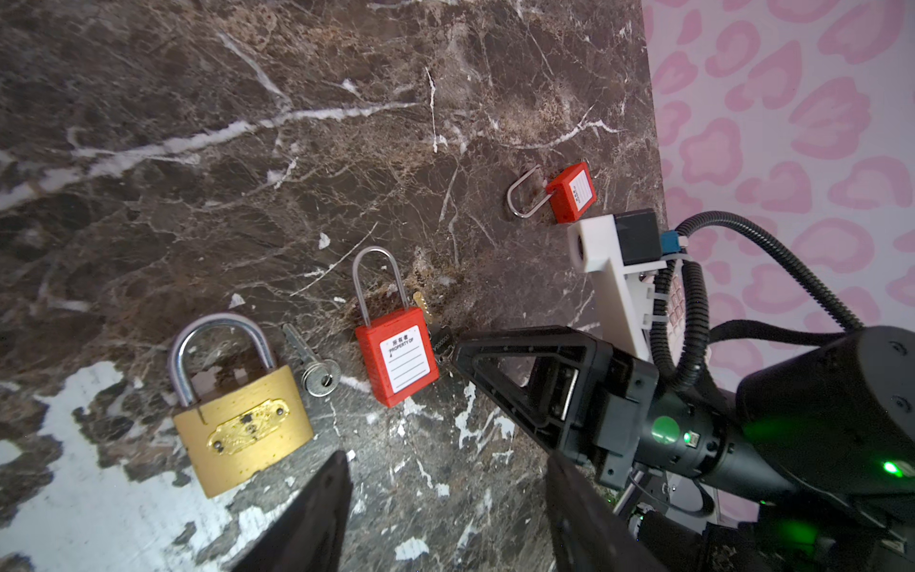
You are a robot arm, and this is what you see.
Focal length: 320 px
After a horizontal flip of the picture, which one should I tell a viewer is the leftmost, the red padlock located at (395, 344) or the brass padlock located at (239, 432)?
a) the red padlock
b) the brass padlock
Answer:
a
Hit the brass padlock located at (239, 432) from its right side, as seen in the image: would it move toward the picture's middle?
a) yes
b) no
Answer:
b
If the picture were mirrored top-to-bottom, would the red padlock located at (395, 344) then sit nearer the top edge than the brass padlock located at (239, 432)?
a) no
b) yes
Answer:
a
If the photo is trimmed a little at a time from the bottom, which of the brass padlock located at (239, 432) or the red padlock located at (395, 344) gets cut off first?
a) the red padlock
b) the brass padlock
Answer:
b
